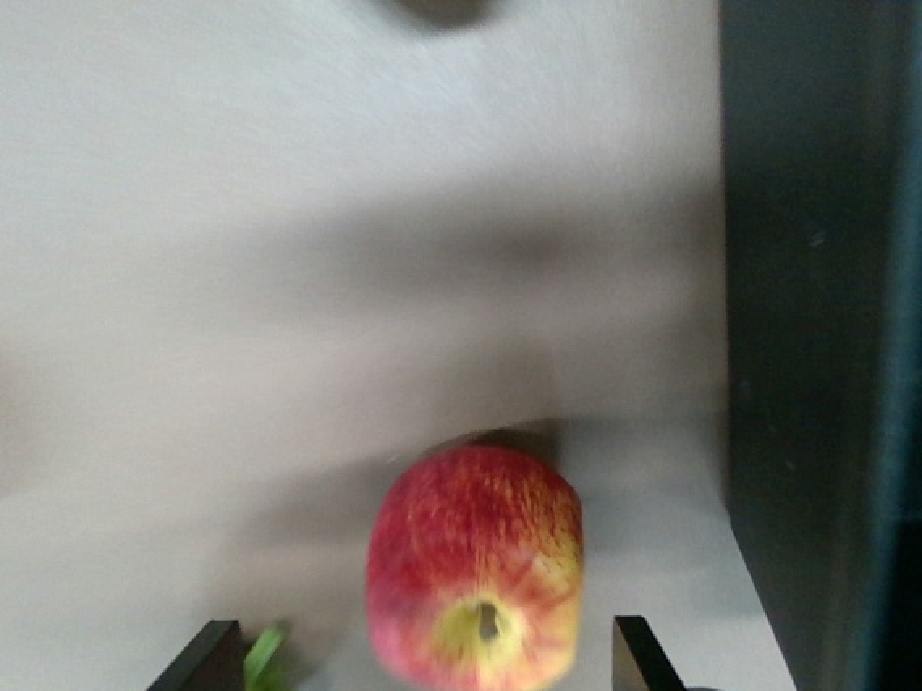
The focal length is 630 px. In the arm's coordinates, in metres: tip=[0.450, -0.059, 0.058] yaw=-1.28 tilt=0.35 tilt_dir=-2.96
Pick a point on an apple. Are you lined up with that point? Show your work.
Apple: pixel (474, 546)
Going straight down, the gripper lands at: (431, 632)
Error right in the image ≈ 0.011 m
Error up in the image ≈ 0.024 m
Image right, in the arm's axes = (cos(yaw), sin(yaw)) = (cos(-1.28), sin(-1.28)) = (0.287, -0.958)
Image up, in the arm's axes = (-sin(yaw), cos(yaw)) = (0.958, 0.287)
Move = error right * image right + error up * image up = 0.011 * (0.287, -0.958) + 0.024 * (0.958, 0.287) = (0.026, -0.004) m
Goal = tip + move = (0.450, -0.059) + (0.026, -0.004) = (0.476, -0.063) m
Length of the move = sqrt(0.026^2 + (-0.004)^2) = 0.026 m
Lined up (within 0.02 m)? 0.026 >= 0.02, so no
